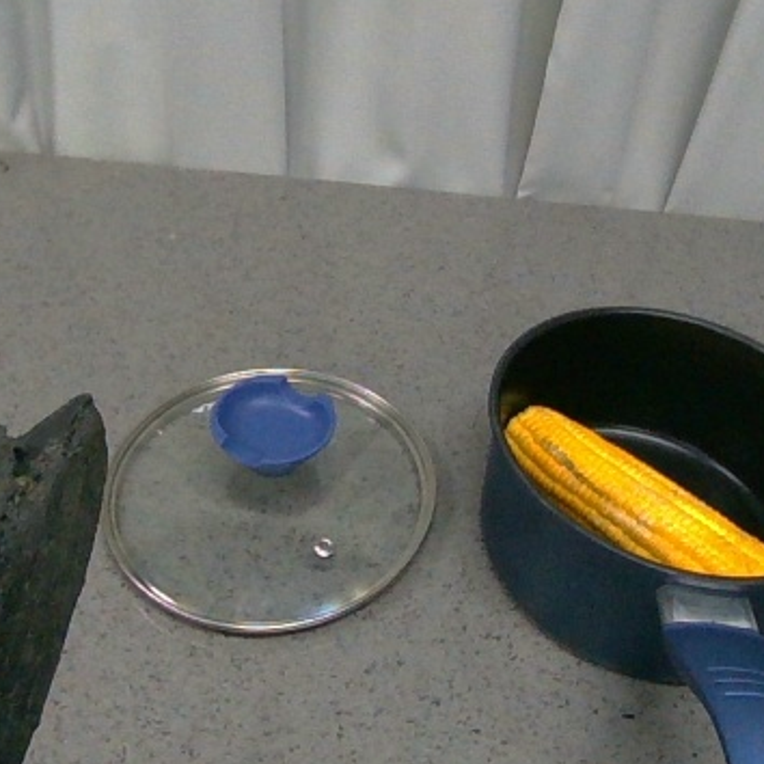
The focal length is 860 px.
### left/right distance from the fingertips to the corn
90 mm right

### In the approach direction, what's the distance between the fingertips and the corn?
about 192 mm

